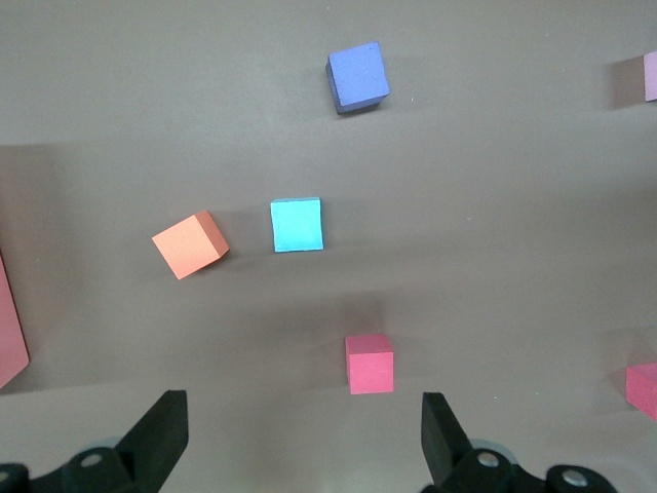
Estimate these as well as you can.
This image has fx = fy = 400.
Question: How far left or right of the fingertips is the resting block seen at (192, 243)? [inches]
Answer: Left: 6.1 inches

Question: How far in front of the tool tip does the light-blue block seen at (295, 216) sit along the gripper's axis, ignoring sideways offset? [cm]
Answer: Roughly 32.0 centimetres

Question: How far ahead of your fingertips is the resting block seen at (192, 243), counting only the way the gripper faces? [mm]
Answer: Roughly 312 millimetres

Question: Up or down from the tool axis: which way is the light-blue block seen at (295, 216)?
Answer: Up

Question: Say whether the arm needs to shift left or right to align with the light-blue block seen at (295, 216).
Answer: Left

